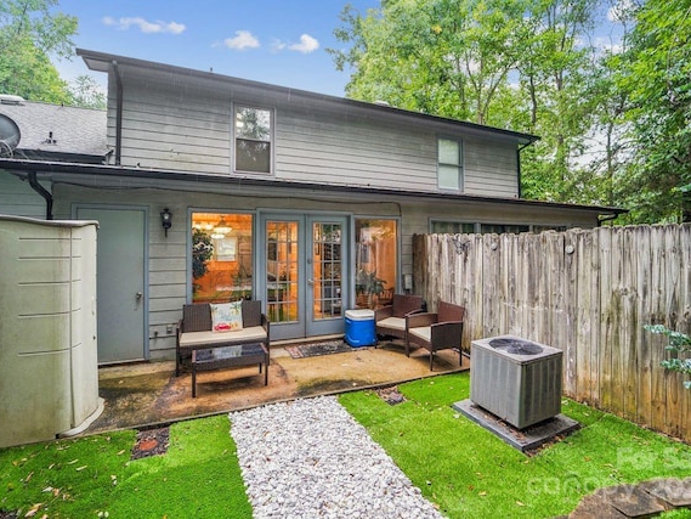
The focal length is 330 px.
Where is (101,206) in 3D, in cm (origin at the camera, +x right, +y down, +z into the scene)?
(-374, -82, 510)

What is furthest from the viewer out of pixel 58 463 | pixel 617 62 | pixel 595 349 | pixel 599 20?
pixel 599 20

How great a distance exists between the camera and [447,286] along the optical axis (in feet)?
20.0

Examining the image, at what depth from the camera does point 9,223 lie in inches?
120

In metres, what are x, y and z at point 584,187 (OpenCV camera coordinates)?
(8.91, -2.66, 11.90)

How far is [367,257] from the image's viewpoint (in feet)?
22.7

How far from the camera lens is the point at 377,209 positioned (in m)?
6.89

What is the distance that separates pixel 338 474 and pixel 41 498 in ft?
7.10

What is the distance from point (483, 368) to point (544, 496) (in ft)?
4.00

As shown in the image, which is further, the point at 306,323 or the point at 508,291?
the point at 306,323

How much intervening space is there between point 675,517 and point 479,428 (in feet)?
4.61

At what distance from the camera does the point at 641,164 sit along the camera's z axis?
9.23 m

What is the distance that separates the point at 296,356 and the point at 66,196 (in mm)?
4242

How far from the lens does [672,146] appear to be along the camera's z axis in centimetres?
793

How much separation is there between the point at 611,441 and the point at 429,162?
22.2 feet

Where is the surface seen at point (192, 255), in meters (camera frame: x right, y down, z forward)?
(-2.59, -0.06, 5.61)

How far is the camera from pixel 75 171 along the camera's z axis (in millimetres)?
4251

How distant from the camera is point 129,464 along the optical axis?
9.17ft

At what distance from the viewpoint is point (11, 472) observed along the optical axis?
108 inches

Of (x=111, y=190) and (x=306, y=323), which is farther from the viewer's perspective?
(x=306, y=323)

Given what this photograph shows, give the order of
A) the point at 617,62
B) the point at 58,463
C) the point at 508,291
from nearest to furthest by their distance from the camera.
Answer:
the point at 58,463
the point at 508,291
the point at 617,62

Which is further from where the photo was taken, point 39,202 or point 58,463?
point 39,202

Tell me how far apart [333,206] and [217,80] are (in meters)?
3.08
